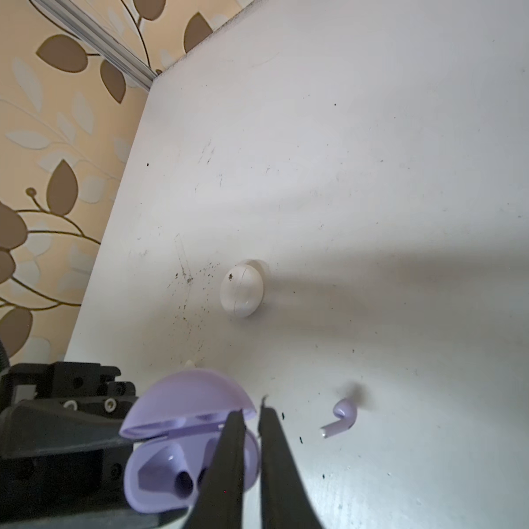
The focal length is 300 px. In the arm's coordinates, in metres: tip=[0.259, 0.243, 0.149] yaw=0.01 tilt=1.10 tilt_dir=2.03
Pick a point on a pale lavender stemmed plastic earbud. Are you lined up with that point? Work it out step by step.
Pale lavender stemmed plastic earbud: pixel (344, 410)
Going straight down, the gripper lands at: (389, 419)
Gap right in the image ≈ -0.028 m
Gap up in the image ≈ 0.005 m
Image right, in the arm's axes = (cos(yaw), sin(yaw)) = (cos(0.01), sin(0.01)) = (1.000, 0.010)
Image up, in the arm's axes = (-sin(yaw), cos(yaw)) = (-0.010, 1.000)
Move = gap right × image right + gap up × image up = -0.028 × (1.000, 0.010) + 0.005 × (-0.010, 1.000) = (-0.028, 0.005) m
Goal = tip + move = (0.259, 0.243) + (-0.028, 0.005) = (0.231, 0.248) m
Distance to move = √((-0.028)² + 0.005²) = 0.028 m
Lined up (within 0.02 m)? 0.028 ≥ 0.02, so no
